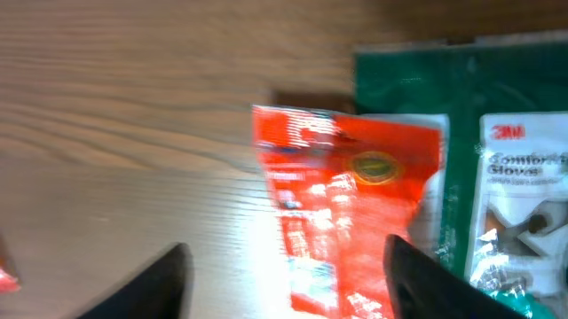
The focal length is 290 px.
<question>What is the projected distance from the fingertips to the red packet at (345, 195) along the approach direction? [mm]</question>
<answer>69 mm.</answer>
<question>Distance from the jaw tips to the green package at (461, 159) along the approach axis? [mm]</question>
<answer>88 mm.</answer>
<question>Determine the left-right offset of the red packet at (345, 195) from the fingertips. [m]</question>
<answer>Right: 0.036 m.</answer>
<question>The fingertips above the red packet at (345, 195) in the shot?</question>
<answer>No.</answer>
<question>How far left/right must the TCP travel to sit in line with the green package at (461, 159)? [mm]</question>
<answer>Right: 110 mm.</answer>
